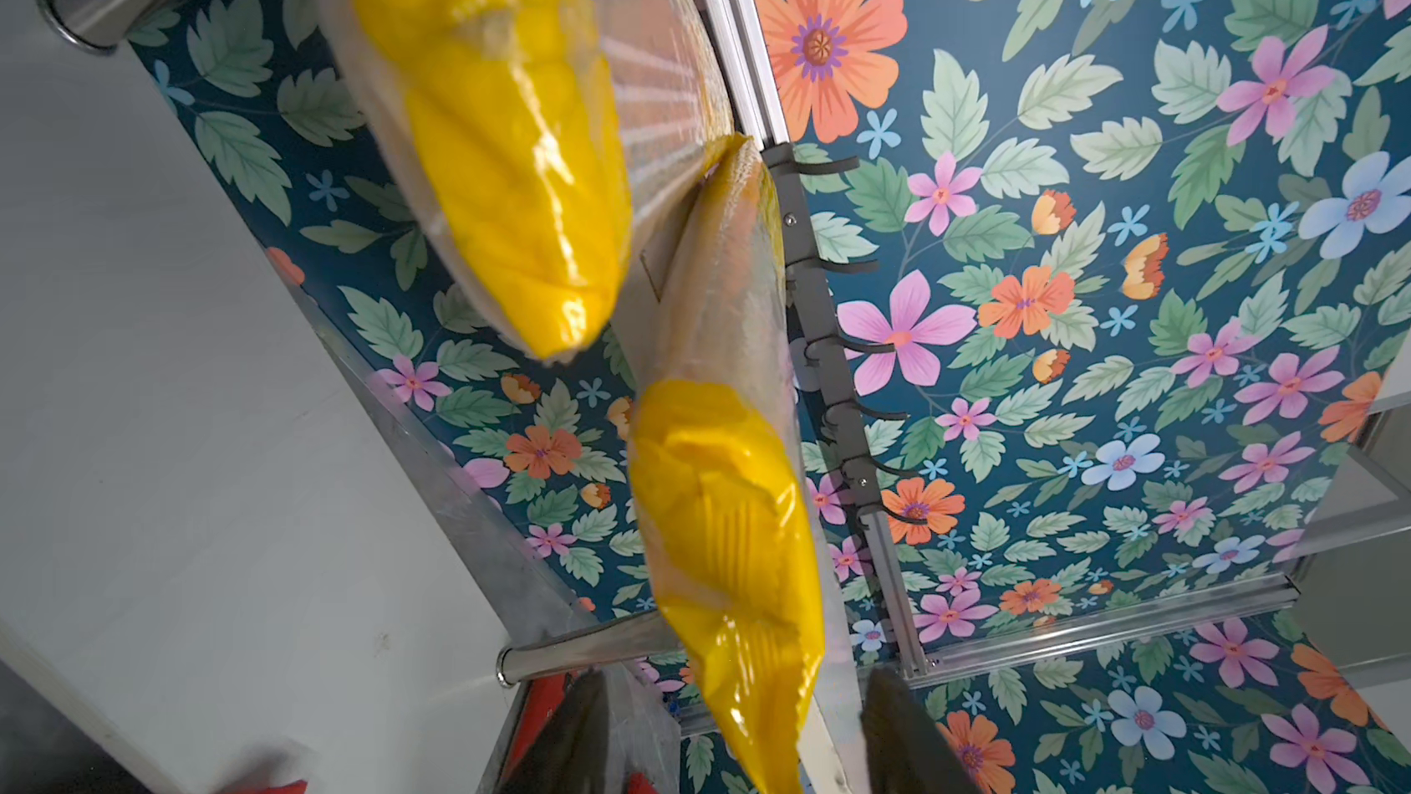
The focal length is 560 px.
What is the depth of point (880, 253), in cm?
48.6
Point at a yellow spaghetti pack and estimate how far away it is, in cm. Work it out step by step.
Location: (716, 461)
Edges: (636, 498), (800, 479)
Size in the image = sqrt((800 - 636)^2 + (498 - 479)^2) = 165 px
Actual size: about 2.6 cm
Distance = focal length * actual size / size in the image = 560 * 2.6 / 165 = 8.8 cm
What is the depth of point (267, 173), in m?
0.418
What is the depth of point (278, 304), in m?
0.356
